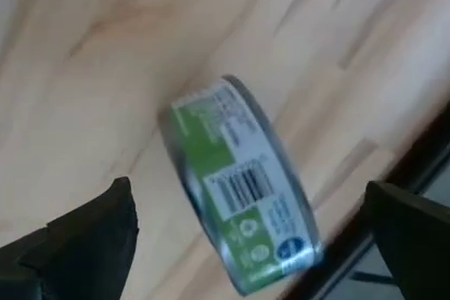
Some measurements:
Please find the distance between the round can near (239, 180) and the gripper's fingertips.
10 mm.
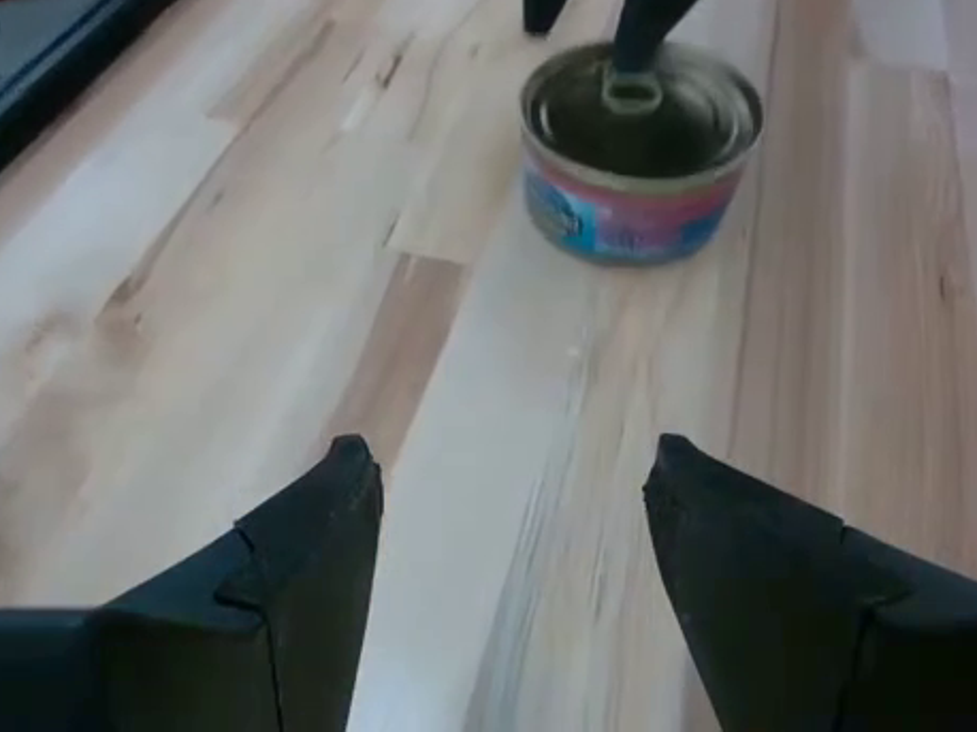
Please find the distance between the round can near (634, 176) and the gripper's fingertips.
165 mm.
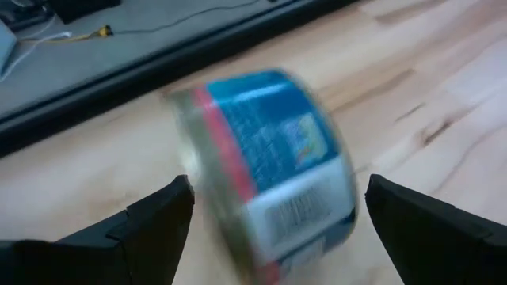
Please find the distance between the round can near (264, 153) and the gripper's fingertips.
44 mm.
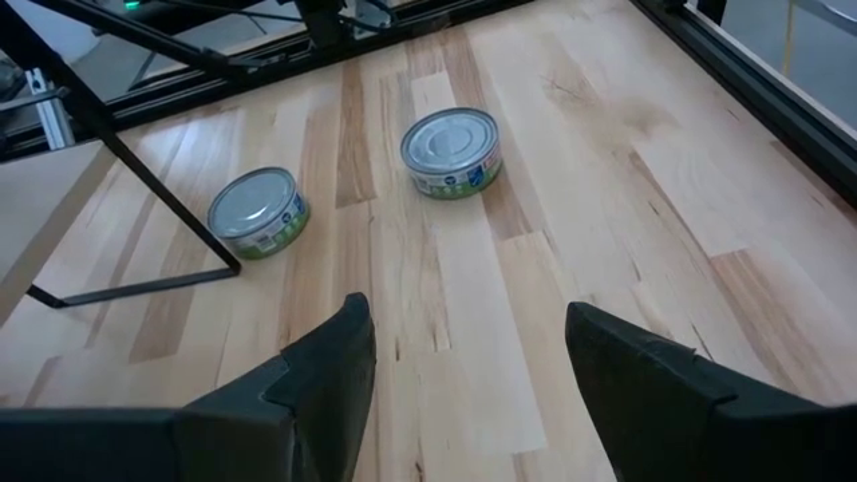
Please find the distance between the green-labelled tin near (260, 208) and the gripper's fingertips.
319 mm.
